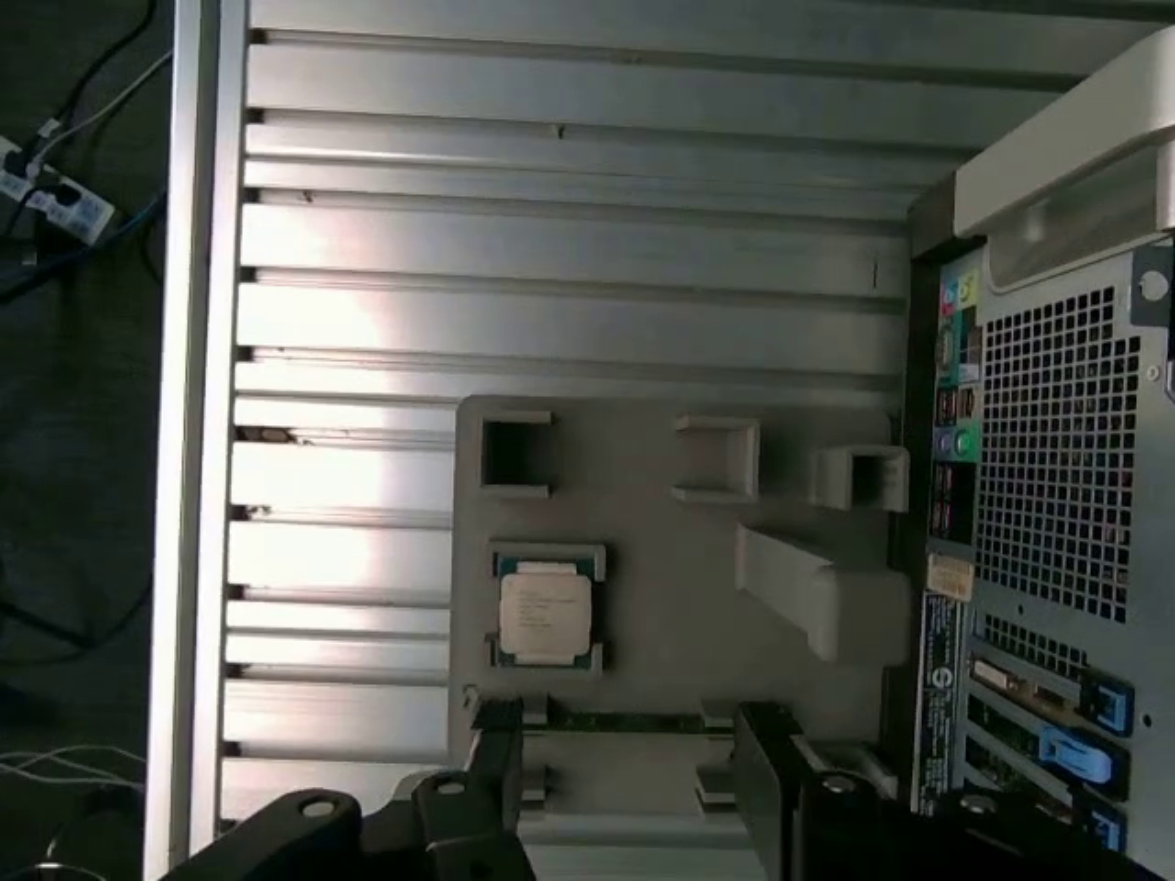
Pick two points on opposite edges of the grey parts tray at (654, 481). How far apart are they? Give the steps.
Physical size: about 15.5 cm
Opposite edges: (666, 712), (673, 402)
Size in pixels = sqrt((673 - 666)^2 + (712 - 402)^2) = 310 px
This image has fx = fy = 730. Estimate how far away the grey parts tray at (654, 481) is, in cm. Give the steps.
Depth = focal length * physical size / size in pixels = 730 * 15.5 / 310 = 36.5 cm
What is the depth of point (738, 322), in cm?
36.7
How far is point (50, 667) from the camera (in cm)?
116.3
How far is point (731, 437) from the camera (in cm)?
35.3
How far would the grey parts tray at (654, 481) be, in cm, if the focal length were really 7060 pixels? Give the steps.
Depth = focal length * physical size / size in pixels = 7060 * 15.5 / 310 = 353.0 cm
